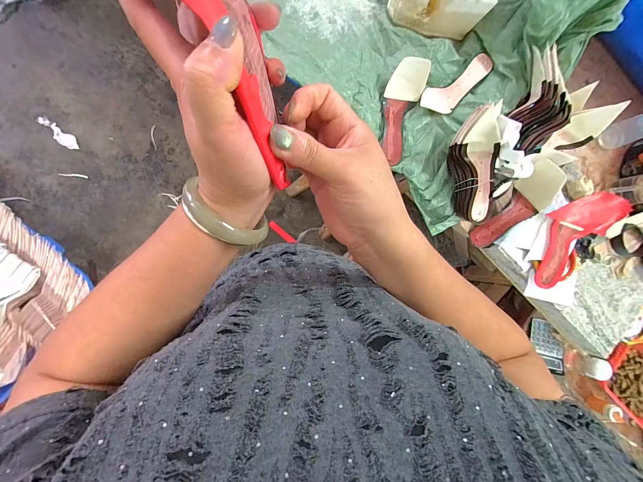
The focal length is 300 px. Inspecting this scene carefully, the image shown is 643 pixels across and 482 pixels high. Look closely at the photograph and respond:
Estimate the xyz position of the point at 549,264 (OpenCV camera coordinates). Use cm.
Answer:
(51.9, 5.3, 67.7)

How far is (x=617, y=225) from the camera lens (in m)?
0.687

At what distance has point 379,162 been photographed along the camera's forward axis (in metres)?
0.214

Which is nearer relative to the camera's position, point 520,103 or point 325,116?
point 325,116

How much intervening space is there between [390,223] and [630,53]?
3.309 feet

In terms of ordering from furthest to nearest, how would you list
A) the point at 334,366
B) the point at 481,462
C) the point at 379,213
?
the point at 379,213
the point at 334,366
the point at 481,462

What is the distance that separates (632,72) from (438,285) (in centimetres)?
96.4

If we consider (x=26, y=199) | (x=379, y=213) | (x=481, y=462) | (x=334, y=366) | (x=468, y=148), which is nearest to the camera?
(x=481, y=462)

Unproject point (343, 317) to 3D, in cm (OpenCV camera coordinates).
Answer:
(1.6, 5.6, 21.9)

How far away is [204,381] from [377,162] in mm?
174

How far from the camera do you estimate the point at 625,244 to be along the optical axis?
2.379 feet

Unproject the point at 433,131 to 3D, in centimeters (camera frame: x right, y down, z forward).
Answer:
(26.9, -26.4, 71.3)

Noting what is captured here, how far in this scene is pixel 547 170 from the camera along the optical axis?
67.2cm

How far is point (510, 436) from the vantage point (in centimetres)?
14.8

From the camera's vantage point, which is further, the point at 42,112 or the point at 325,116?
the point at 42,112

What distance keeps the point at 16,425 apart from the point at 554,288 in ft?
2.925

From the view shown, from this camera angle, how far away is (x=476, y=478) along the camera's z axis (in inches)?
5.29

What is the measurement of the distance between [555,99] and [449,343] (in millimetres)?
746

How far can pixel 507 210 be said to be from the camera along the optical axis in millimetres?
713

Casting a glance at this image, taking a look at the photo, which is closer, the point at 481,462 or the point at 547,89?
the point at 481,462

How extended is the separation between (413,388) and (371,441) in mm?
37

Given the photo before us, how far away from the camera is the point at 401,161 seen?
711 mm

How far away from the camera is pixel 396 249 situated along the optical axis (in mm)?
231
